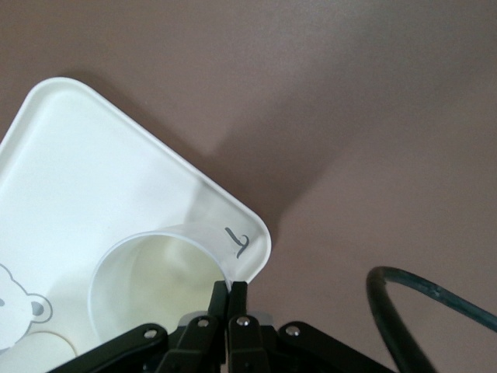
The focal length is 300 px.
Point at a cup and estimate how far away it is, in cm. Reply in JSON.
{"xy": [156, 277], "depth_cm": 21.4}
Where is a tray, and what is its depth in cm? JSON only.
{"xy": [88, 180], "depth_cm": 23.8}
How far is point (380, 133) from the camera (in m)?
0.224
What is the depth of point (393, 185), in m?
0.233
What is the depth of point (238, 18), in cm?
20.7
